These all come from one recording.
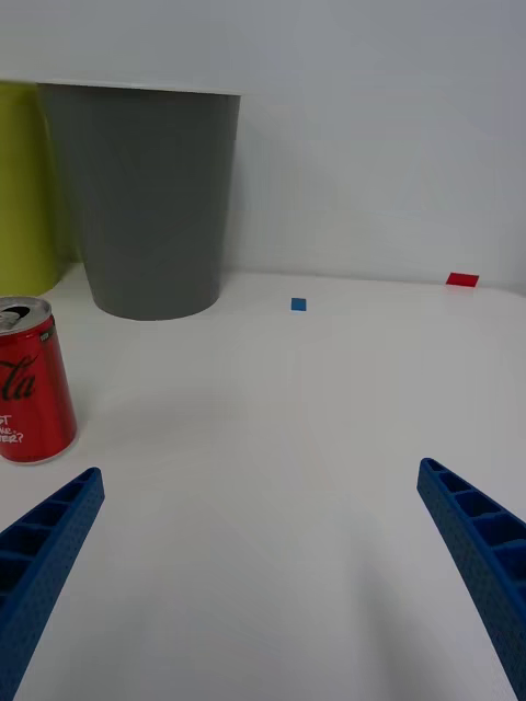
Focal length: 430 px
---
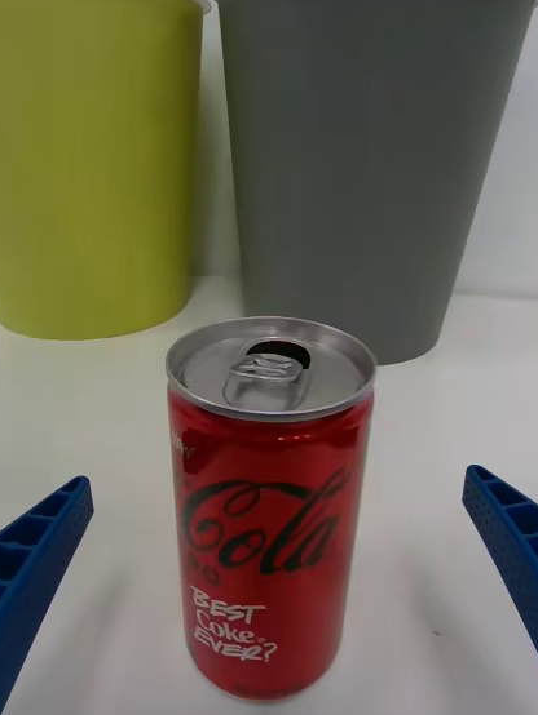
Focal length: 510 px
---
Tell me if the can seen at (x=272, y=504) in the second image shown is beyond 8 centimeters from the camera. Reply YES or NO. YES
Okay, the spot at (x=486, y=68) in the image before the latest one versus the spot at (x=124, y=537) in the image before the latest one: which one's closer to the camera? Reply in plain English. The spot at (x=124, y=537) in the image before the latest one, by the look of it.
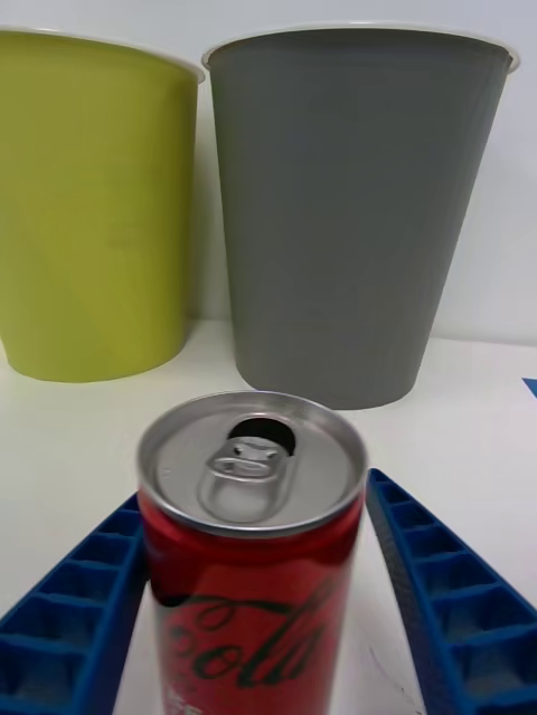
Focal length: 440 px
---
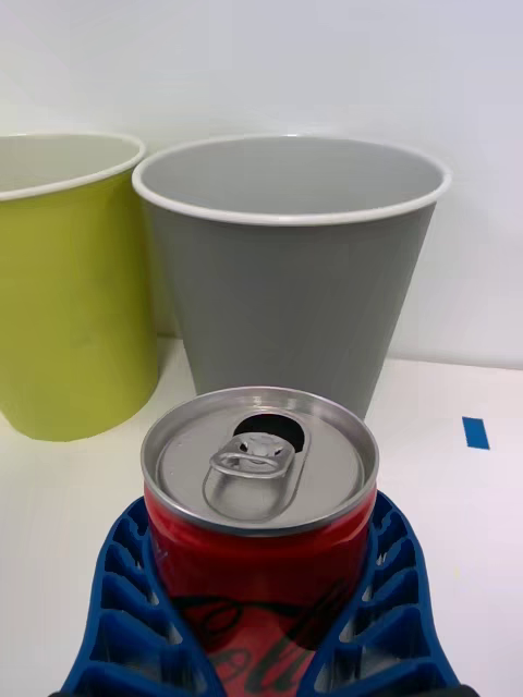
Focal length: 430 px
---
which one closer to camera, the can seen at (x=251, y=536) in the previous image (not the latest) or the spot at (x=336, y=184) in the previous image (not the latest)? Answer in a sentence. The can seen at (x=251, y=536) in the previous image (not the latest) is in front.
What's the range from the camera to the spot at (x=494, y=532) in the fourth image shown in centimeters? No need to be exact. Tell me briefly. Estimated at 32 centimeters.
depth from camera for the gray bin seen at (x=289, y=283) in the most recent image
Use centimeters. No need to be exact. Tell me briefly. About 24 centimeters from the camera.
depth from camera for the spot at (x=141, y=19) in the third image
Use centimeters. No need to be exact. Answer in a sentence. It's about 39 centimeters away.
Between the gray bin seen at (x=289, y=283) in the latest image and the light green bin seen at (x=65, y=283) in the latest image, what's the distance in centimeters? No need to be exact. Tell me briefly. About 16 centimeters.
